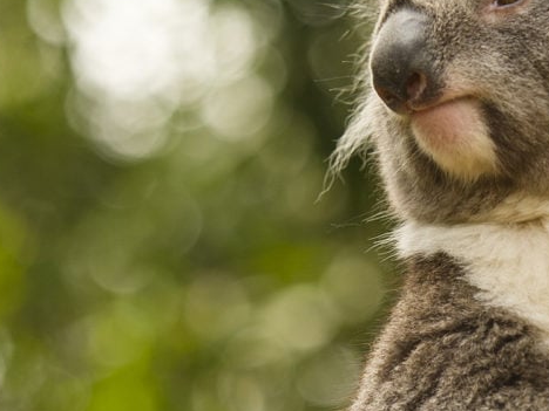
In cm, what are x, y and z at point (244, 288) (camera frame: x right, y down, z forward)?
(-18, 50, 1009)

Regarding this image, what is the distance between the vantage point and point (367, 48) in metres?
4.09

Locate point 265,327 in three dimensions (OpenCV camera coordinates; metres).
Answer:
(-0.05, 0.71, 9.81)

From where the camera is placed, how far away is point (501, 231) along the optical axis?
3.29 metres

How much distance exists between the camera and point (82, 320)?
10.2 meters

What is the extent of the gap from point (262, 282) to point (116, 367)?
3.81 ft

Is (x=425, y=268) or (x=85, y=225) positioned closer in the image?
(x=425, y=268)

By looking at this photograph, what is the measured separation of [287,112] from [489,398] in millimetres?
5838

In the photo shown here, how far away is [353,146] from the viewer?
3904mm

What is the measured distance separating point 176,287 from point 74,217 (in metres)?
0.97

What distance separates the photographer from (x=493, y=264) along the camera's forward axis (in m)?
3.22

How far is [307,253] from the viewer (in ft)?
31.9

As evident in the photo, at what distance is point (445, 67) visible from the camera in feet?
10.3

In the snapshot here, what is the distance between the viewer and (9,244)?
9.74 m

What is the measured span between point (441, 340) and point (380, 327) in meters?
0.50

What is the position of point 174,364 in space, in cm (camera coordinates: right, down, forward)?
(-57, 90, 956)

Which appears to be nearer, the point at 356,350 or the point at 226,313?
the point at 356,350

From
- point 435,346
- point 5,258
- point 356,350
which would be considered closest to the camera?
point 435,346

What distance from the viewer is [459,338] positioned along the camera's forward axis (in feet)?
10.3

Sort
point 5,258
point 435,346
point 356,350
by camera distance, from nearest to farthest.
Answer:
point 435,346 → point 356,350 → point 5,258

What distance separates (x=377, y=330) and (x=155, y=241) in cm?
623

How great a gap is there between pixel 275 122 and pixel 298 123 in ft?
2.63

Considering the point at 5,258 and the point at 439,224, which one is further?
the point at 5,258
